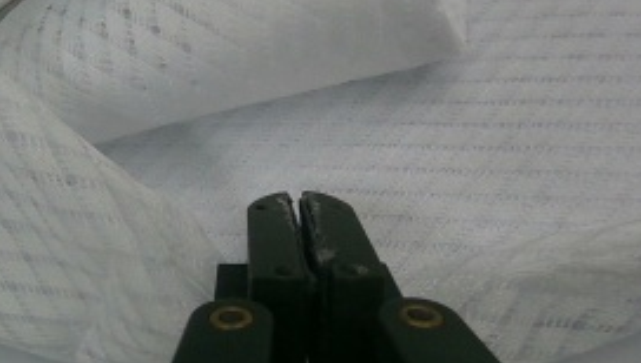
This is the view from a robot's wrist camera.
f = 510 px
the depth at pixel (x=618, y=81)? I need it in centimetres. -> roughly 12.1 centimetres
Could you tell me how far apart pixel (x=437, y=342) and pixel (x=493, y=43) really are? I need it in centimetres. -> roughly 8.8 centimetres
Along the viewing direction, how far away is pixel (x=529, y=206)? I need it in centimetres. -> roughly 11.3 centimetres
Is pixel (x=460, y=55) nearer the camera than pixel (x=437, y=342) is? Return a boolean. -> false
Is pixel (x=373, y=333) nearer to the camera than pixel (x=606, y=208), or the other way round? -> pixel (x=373, y=333)
